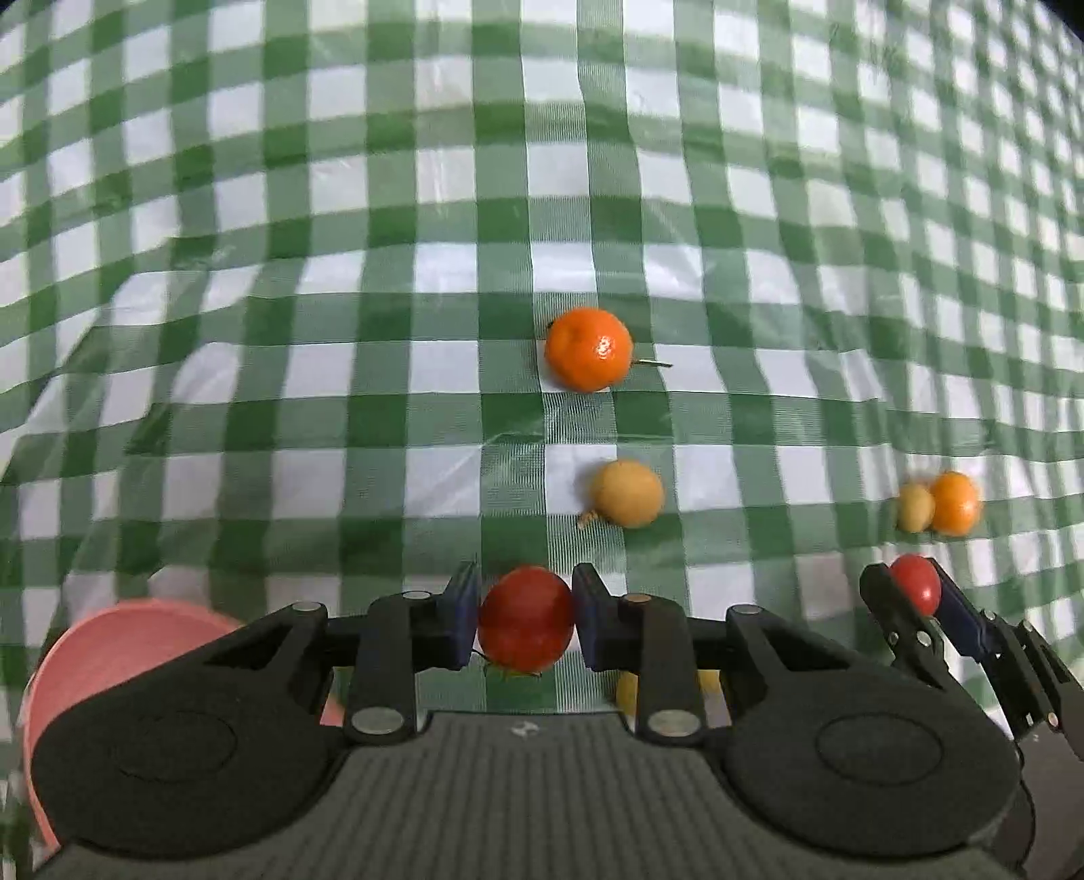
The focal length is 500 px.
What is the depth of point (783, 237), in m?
0.265
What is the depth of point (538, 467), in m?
0.226
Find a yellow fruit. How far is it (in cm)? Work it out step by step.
Pixel: (627, 493)
Opposite edges: (620, 527), (626, 459)
Span in the image = sqrt((626 - 620)**2 + (527 - 459)**2) = 68 px
Real span ~ 2.9 cm
Distance = focal length * real span / span in the image = 500 * 2.9 / 68 = 21.3 cm
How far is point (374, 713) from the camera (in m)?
0.060
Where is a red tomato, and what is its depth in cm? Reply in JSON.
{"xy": [527, 628], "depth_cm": 12.7}
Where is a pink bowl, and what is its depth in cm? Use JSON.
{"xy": [129, 650], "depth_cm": 15.7}
